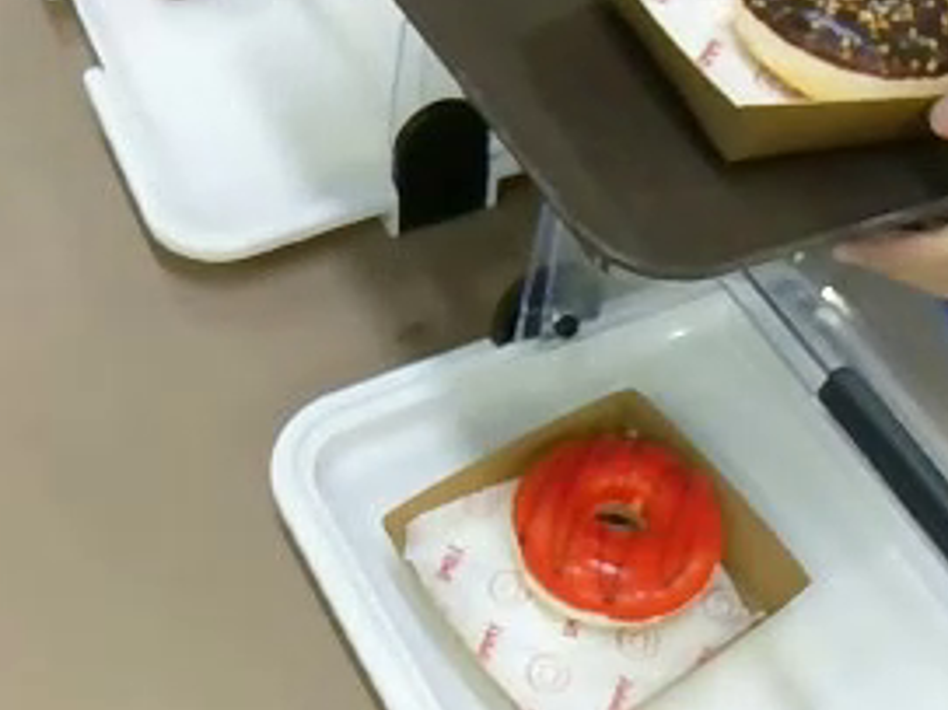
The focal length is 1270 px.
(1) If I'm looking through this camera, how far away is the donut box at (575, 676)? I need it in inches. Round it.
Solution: Its depth is about 21 in.
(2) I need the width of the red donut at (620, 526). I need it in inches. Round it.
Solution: Probably around 4 in.
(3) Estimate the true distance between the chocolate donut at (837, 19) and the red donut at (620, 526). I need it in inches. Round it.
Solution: My estimate is 9 in.
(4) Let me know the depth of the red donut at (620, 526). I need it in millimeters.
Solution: Looks like 547 mm.
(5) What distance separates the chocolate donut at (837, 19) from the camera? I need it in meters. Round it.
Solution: Depth: 0.46 m.
